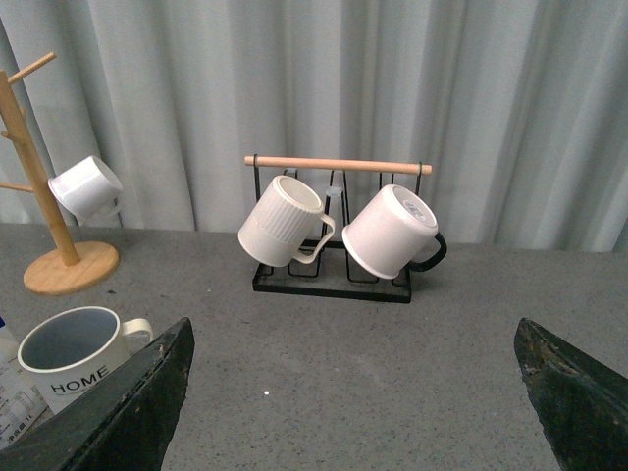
Along the approach axis, how far is the cup seen at 77,347 ahead of the jaws, in centimetres? Format: JSON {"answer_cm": 20.5}
How should I move, left or right, to get my gripper in line with the cup seen at 77,347? Format: JSON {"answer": "left"}
Which direction, up or down in its own view, must the hand go to point right at the cup seen at 77,347? Format: JSON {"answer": "down"}
